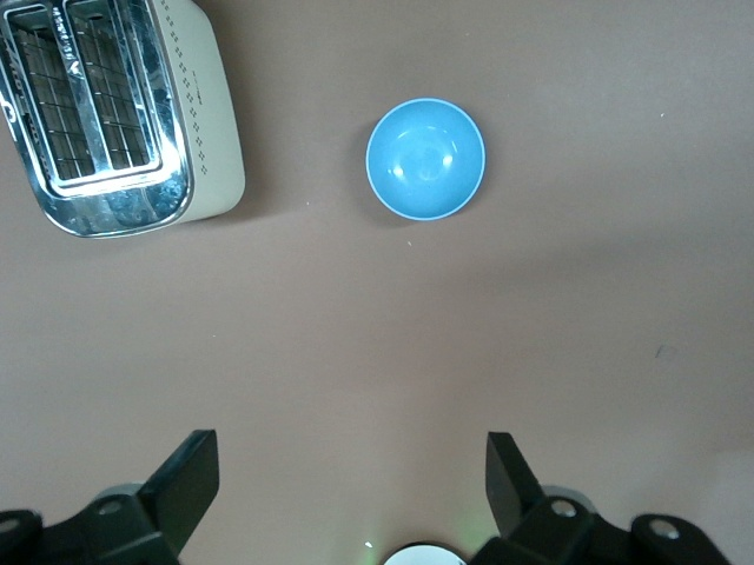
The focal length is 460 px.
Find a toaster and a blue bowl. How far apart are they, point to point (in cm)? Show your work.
Toaster: pixel (112, 112), depth ≈ 41.6 cm
Blue bowl: pixel (425, 158), depth ≈ 55.4 cm
Gap in the image plane ≈ 30.1 cm
Depth gap = 55.4 - 41.6 = 13.8 cm
Straight-line distance = √(gap in the image plane² + depth gap²) = √(30.1² + 13.8²) = 33.1 cm
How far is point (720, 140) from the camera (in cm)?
55.1
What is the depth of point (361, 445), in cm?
66.6
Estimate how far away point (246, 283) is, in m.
0.613
